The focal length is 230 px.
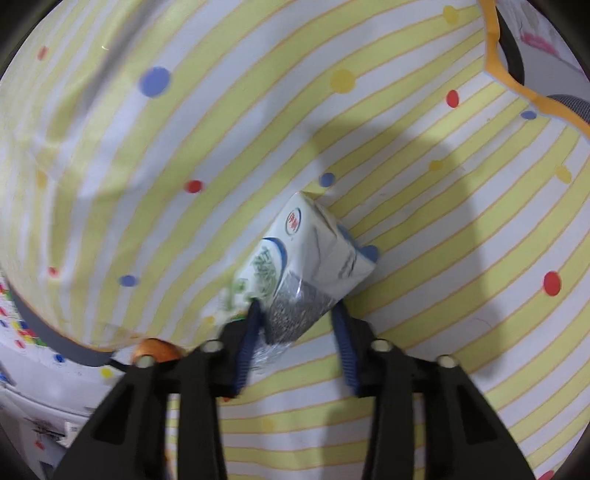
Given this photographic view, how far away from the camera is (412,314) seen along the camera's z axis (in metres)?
0.100

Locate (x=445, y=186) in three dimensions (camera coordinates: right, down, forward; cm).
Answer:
(9.1, -3.8, 11.1)

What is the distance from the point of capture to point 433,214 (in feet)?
0.367

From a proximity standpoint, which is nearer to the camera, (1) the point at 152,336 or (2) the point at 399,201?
(2) the point at 399,201

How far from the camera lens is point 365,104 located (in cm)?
9.8

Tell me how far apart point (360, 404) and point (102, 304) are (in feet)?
0.649

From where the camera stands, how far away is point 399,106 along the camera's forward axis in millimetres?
102

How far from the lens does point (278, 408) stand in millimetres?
116

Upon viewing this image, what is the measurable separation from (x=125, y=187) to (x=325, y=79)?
10.9 centimetres

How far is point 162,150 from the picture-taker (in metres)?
0.084

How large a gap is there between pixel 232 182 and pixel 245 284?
2.85 inches

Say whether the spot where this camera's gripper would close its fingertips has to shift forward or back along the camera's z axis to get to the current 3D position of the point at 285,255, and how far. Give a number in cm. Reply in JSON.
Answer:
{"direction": "back", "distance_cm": 2.2}

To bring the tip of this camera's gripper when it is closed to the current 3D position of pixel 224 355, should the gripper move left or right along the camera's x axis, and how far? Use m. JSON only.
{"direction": "left", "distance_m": 0.027}

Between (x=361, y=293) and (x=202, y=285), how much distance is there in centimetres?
11.5

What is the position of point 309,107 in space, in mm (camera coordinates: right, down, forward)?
(7, -67, 93)

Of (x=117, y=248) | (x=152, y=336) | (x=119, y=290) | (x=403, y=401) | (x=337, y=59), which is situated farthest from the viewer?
(x=152, y=336)

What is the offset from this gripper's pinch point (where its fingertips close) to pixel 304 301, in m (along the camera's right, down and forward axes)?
(0.004, -0.013, -0.029)

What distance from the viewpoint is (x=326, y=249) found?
9.6cm

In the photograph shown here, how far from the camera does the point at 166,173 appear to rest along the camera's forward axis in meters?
0.093

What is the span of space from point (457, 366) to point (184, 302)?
0.612ft

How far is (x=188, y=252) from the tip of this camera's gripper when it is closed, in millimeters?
77

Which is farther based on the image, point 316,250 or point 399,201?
point 399,201

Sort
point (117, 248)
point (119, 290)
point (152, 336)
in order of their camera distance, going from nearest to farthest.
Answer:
point (117, 248) → point (119, 290) → point (152, 336)

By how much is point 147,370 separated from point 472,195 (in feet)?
0.576

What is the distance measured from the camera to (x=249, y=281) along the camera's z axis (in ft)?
0.484

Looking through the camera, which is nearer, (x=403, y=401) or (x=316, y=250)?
(x=403, y=401)

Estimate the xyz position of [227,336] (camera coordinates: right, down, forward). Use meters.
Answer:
(-0.028, 0.036, 0.088)
